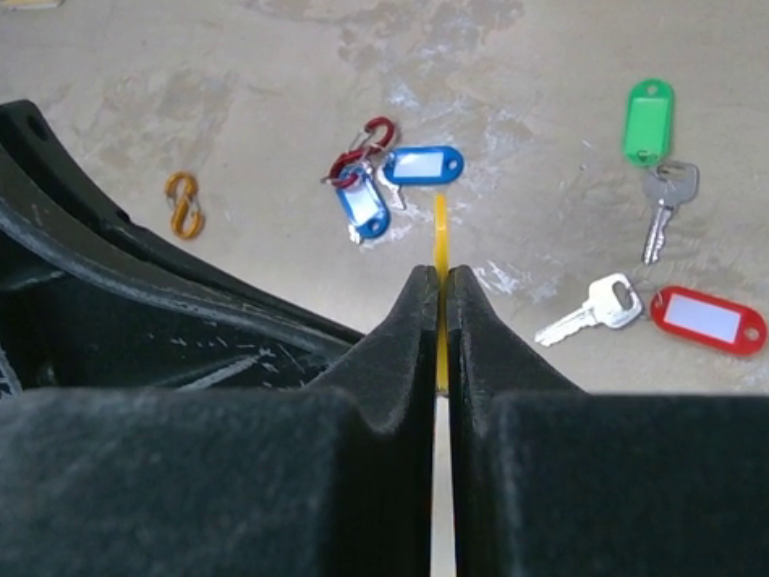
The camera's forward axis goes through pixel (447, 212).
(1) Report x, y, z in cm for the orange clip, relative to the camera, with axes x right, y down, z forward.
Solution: -17.9, -0.6, 42.9
